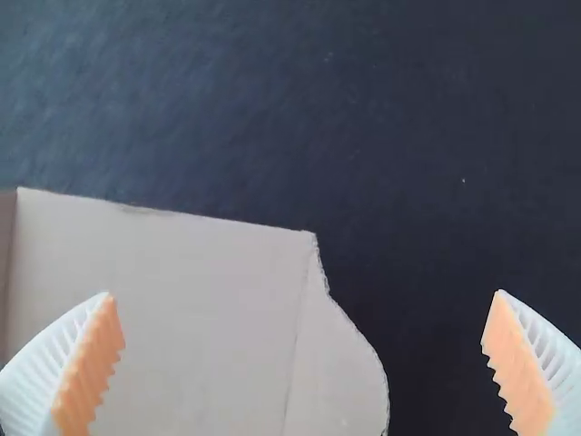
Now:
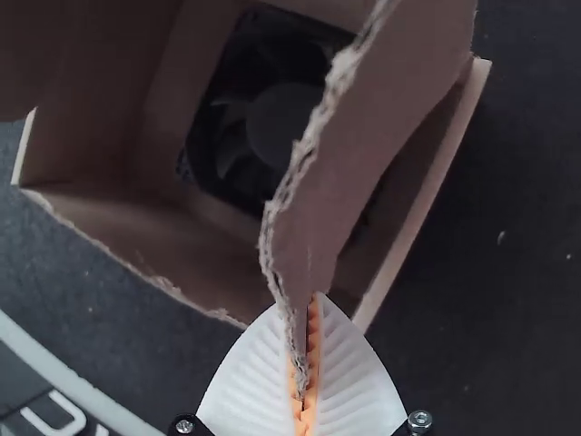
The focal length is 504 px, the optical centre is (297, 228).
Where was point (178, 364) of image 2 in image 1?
out of view
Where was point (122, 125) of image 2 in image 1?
out of view
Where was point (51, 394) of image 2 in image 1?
out of view
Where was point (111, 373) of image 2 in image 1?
out of view
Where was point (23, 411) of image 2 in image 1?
out of view
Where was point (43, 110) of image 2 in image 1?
out of view
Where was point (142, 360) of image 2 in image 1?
out of view
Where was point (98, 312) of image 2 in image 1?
out of view
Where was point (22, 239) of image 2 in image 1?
out of view
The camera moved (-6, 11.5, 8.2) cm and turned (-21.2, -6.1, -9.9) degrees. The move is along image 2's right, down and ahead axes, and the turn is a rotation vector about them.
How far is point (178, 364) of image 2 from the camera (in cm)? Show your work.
Same point in image 1: out of view, so can't triangulate
Depth by eye ≈ 29.7 cm
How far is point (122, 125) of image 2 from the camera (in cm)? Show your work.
Same point in image 1: out of view, so can't triangulate
Depth by eye ≈ 26.8 cm
